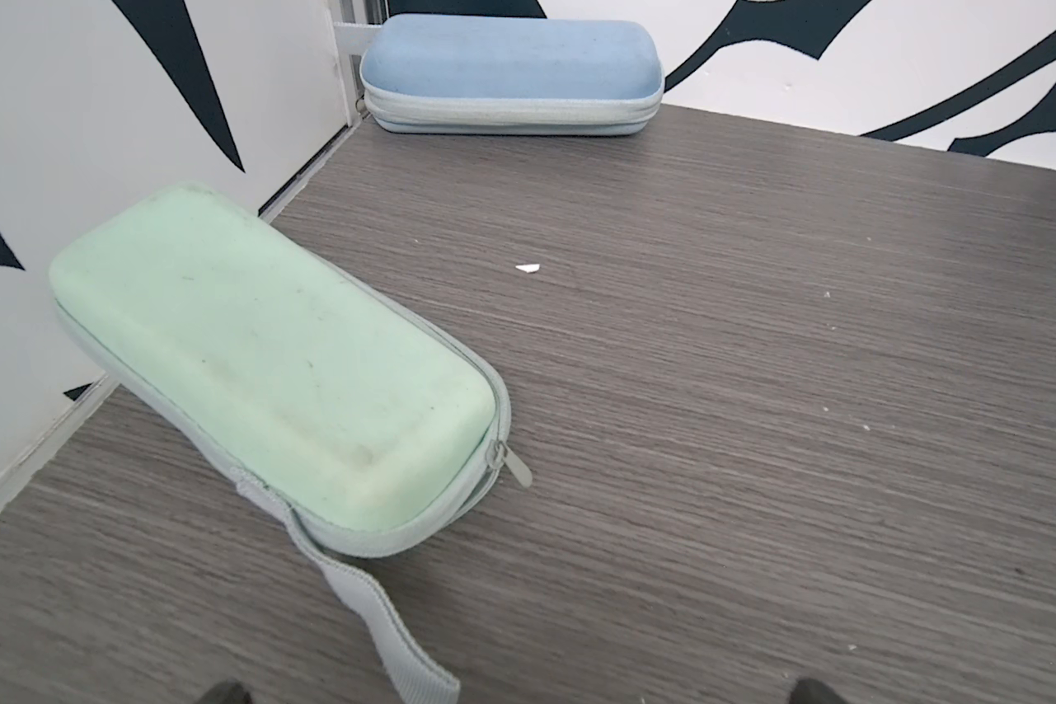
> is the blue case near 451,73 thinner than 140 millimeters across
Yes.
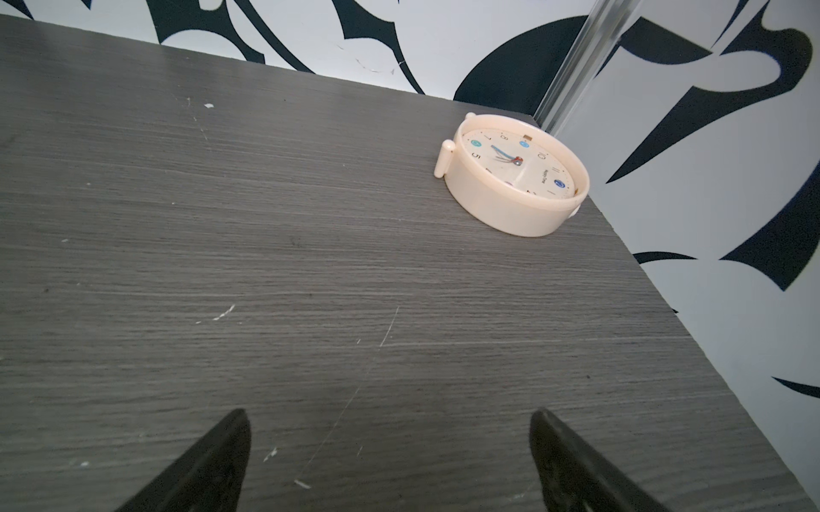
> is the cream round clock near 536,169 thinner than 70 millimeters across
No.
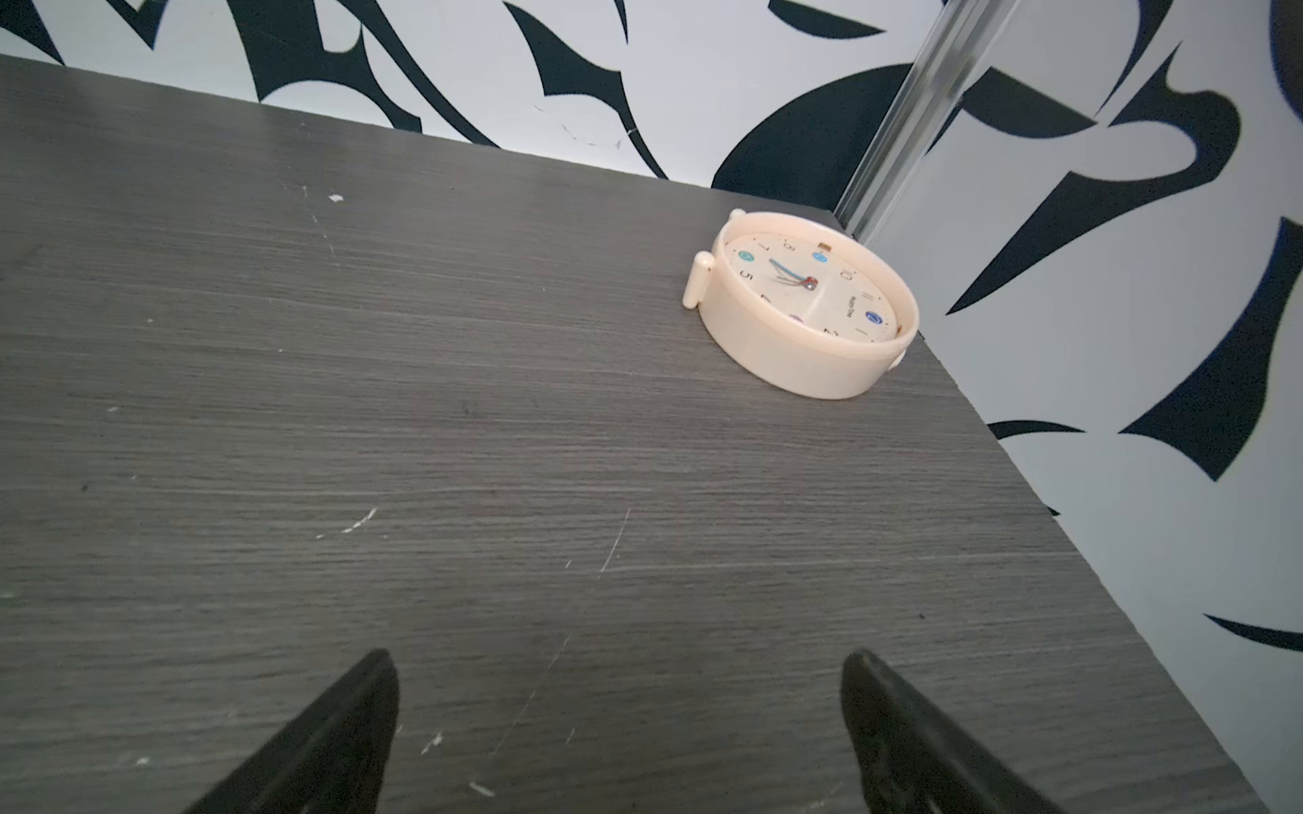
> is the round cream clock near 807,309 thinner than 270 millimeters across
Yes.
